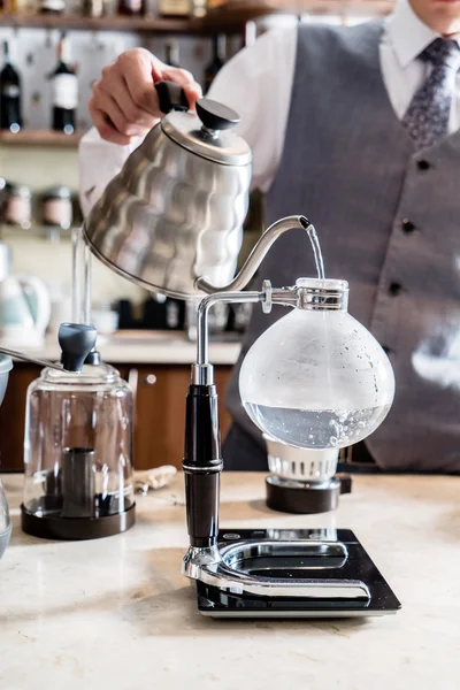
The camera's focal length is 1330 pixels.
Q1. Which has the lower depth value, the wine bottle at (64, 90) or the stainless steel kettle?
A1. the stainless steel kettle

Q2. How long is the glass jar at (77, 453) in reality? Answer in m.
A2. 0.18 meters

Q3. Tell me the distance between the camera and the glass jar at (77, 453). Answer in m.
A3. 1.36 meters

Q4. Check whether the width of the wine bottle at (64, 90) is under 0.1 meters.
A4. yes

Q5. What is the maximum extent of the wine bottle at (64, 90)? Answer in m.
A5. 0.25 meters

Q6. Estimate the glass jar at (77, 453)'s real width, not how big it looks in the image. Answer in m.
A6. 0.11 meters

